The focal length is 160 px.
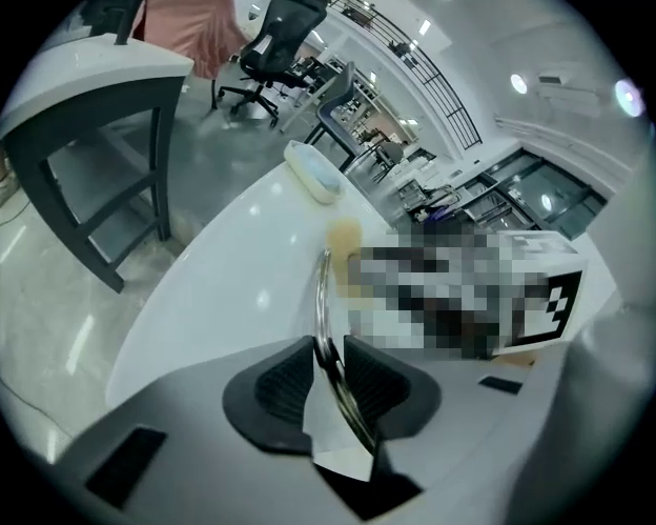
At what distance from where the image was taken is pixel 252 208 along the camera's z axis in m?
0.139

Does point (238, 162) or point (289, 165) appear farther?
point (238, 162)

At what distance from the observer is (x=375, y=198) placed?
232.4 centimetres

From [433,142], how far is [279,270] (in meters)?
5.798

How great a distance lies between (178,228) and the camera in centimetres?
42.9

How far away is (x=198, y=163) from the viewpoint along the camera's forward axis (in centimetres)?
58.7

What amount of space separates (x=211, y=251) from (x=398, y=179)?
5057mm

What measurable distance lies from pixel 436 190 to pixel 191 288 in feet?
16.147

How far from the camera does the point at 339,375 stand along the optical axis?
98mm

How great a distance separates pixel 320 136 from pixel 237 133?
66.2 centimetres

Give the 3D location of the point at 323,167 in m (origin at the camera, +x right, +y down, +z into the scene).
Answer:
(-0.007, -0.147, 0.224)

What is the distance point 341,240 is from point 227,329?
13.0cm

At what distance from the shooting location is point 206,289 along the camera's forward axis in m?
0.091

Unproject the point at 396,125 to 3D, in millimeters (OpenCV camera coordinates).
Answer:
(1925, -3782, 3380)

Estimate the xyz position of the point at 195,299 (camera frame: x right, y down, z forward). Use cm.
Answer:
(-8.6, 2.4, 8.4)

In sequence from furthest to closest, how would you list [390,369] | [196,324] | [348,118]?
[348,118] > [196,324] > [390,369]

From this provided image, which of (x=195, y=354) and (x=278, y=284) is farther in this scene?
(x=278, y=284)

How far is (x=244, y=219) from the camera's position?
12.9 centimetres

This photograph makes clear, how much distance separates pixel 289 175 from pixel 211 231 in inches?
5.51

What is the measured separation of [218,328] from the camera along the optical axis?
0.088 metres

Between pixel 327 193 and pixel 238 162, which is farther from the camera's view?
pixel 238 162

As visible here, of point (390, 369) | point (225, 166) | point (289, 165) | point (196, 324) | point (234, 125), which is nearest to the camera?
point (390, 369)

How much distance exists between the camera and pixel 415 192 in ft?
12.173
